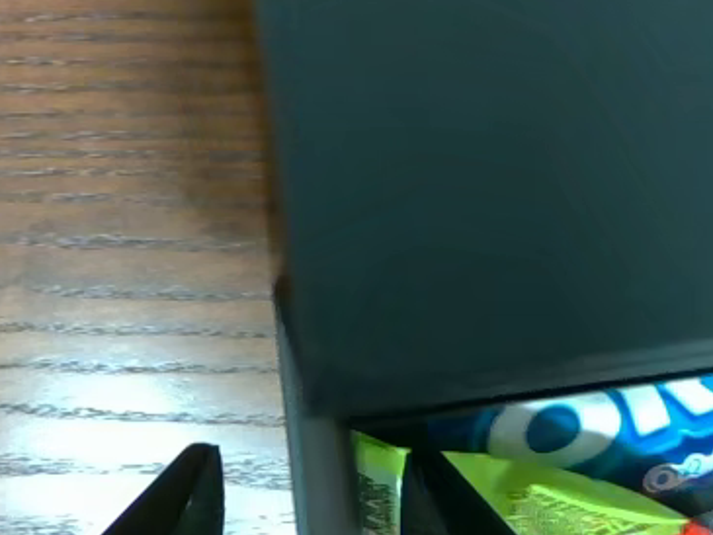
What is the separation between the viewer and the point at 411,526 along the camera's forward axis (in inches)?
3.59

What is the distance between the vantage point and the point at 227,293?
160 millimetres

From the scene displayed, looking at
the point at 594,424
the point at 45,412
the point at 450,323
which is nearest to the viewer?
the point at 450,323

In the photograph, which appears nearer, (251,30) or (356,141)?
(356,141)

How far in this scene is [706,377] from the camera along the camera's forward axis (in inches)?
5.49

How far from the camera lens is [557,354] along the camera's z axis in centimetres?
8.8

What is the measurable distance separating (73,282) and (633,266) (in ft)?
0.409

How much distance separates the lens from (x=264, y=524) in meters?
0.174

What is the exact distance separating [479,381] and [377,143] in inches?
1.44

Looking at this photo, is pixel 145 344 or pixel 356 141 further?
pixel 145 344

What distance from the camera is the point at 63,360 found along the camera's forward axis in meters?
0.156

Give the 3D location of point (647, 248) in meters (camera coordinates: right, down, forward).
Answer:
(0.041, -0.003, 0.094)

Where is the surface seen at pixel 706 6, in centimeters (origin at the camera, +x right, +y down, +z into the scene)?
(5.9, -4.4, 11.0)

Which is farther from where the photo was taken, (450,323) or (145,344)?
(145,344)

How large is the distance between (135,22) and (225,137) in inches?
1.33

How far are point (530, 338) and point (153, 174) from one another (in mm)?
102

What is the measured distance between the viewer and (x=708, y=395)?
140 mm

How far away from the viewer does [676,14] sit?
0.357 feet

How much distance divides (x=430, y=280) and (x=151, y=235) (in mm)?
90

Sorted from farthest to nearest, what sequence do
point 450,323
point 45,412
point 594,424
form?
point 45,412
point 594,424
point 450,323

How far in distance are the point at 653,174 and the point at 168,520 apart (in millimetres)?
83

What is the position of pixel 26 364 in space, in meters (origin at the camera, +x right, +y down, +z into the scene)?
(-0.083, 0.024, 0.154)

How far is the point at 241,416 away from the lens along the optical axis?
0.548 feet
